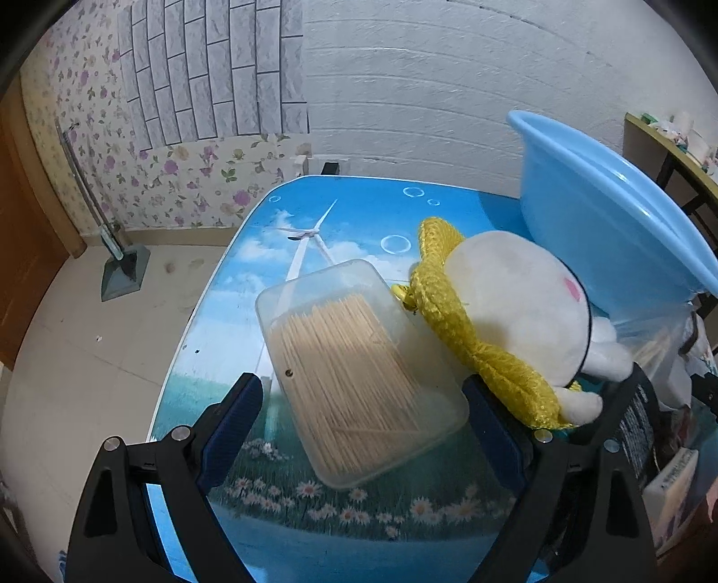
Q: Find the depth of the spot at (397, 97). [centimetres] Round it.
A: 53 cm
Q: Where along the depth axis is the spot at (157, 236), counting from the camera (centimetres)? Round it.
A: 96 cm
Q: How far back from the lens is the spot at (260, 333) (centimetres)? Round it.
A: 14 cm
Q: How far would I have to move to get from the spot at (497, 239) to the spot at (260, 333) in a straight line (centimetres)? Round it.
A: 13 cm
